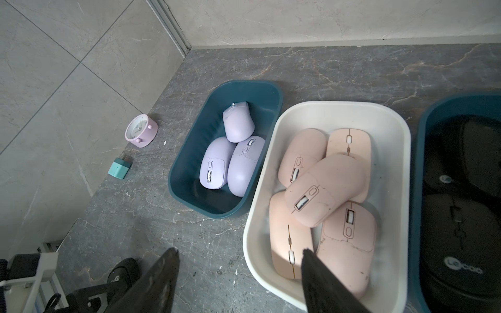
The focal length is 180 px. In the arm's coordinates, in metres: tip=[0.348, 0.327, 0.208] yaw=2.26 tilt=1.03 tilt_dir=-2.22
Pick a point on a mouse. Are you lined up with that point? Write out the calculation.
Mouse: at (305, 151)
Where the gripper would land if lowered vertically: (287, 261)
Gap right in the image ≈ 0.046 m
Gap up in the image ≈ 0.138 m
Image right, in the arm's axes = (cos(yaw), sin(yaw)) = (cos(2.26), sin(2.26)) = (-0.636, 0.772)
Image up, in the arm's axes = (-sin(yaw), cos(yaw)) = (-0.772, -0.636)
Move = gap right * image right + gap up * image up = 0.046 * (-0.636, 0.772) + 0.138 * (-0.772, -0.636) = (-0.136, -0.052) m
New position = tip + move = (0.348, 0.327) + (-0.136, -0.052) = (0.212, 0.275) m
Distance to move = sqrt((-0.136)^2 + (-0.052)^2) = 0.146 m
Lined up (within 0.02 m)? 0.146 >= 0.02, so no
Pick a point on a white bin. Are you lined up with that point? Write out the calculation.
White bin: at (327, 116)
Where the gripper would land if lowered vertically: (287, 261)
Gap right in the image ≈ 0.088 m
Gap up in the image ≈ 0.182 m
Image right, in the arm's axes = (cos(yaw), sin(yaw)) = (cos(2.26), sin(2.26)) = (-0.636, 0.772)
Image up, in the arm's axes = (-sin(yaw), cos(yaw)) = (-0.772, -0.636)
Move = gap right * image right + gap up * image up = 0.088 * (-0.636, 0.772) + 0.182 * (-0.772, -0.636) = (-0.196, -0.048) m
New position = tip + move = (0.348, 0.327) + (-0.196, -0.048) = (0.152, 0.279) m
Distance to move = sqrt((-0.196)^2 + (-0.048)^2) = 0.202 m
Lined up (within 0.02 m)? 0.202 >= 0.02, so no
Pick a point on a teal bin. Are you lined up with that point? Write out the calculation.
Teal bin: at (216, 203)
Where the gripper would land if lowered vertically: (287, 261)
Gap right in the image ≈ -0.123 m
Gap up in the image ≈ 0.088 m
Image right, in the arm's axes = (cos(yaw), sin(yaw)) = (cos(2.26), sin(2.26)) = (-0.636, 0.772)
Image up, in the arm's axes = (-sin(yaw), cos(yaw)) = (-0.772, -0.636)
Move = gap right * image right + gap up * image up = -0.123 * (-0.636, 0.772) + 0.088 * (-0.772, -0.636) = (0.010, -0.151) m
New position = tip + move = (0.348, 0.327) + (0.010, -0.151) = (0.358, 0.176) m
Distance to move = sqrt(0.010^2 + (-0.151)^2) = 0.151 m
Lined up (within 0.02 m)? 0.151 >= 0.02, so no
